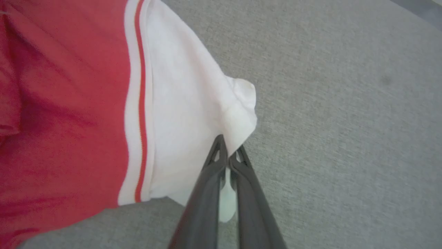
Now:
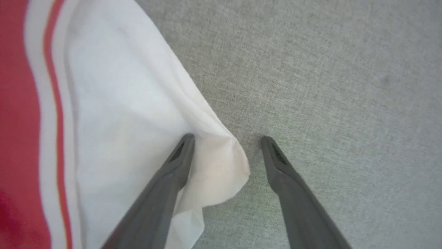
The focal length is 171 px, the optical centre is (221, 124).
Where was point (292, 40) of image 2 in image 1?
[344, 131]
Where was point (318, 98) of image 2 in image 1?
[367, 171]
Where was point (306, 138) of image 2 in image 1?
[363, 203]
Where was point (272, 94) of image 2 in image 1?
[335, 168]
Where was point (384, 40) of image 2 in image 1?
[405, 128]
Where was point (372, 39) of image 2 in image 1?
[396, 128]
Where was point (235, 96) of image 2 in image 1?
[310, 169]
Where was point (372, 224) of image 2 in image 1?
out of view
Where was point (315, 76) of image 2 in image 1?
[362, 155]
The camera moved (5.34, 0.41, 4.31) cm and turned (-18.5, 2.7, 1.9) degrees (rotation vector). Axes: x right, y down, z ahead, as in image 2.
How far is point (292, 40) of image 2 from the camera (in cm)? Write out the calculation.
Match in image 1: (344, 131)
Lens distortion: small
Without the rotation = (344, 131) rotated by (18.5, -2.7, -1.9) degrees = (336, 71)
Parallax in x = 336 − 292 = 44 px
Pixels from centre = 336 − 221 = 115 px
Depth = (focal length × move right − pixels from centre × move ahead) / parallax = (171 × 5.34 − 115 × 4.31) / 44 = (913.14 − 495.65) / 44 = 417.49 / 44 = 9.5 cm
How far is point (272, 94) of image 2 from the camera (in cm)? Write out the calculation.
Match in image 1: (335, 168)
Lens distortion: small
Without the rotation = (335, 168) rotated by (18.5, -2.7, -1.9) degrees = (321, 108)
Parallax in x = 321 − 272 = 49 px
Pixels from centre = 321 − 221 = 100 px
Depth = (focal length × move right − pixels from centre × move ahead) / parallax = (171 × 5.34 − 100 × 4.31) / 49 = (913.14 − 431) / 49 = 482.14 / 49 = 9.8 cm
